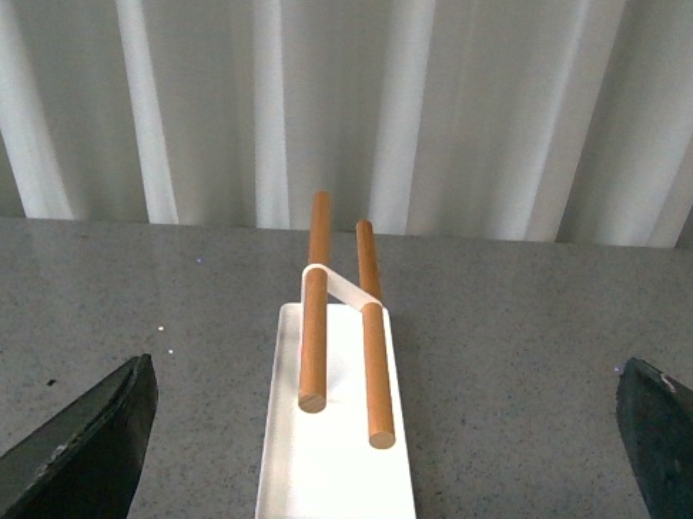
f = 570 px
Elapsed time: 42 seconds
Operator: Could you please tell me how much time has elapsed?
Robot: The elapsed time is 42 seconds.
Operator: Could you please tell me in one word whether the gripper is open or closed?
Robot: Open
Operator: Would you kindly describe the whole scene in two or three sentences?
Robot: A white holder with a raised support carries two round wooden rods on a speckled grey surface. Pale, pleated curtains hang across the background. Two dark gripper fingers reach in from the lower left and lower right.
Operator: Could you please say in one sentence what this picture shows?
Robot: The picture shows two wooden rods resting on a white holder on a speckled grey surface, with a pale curtain behind and dark gripper fingers at the lower edges.
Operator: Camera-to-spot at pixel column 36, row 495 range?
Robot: 6.5cm
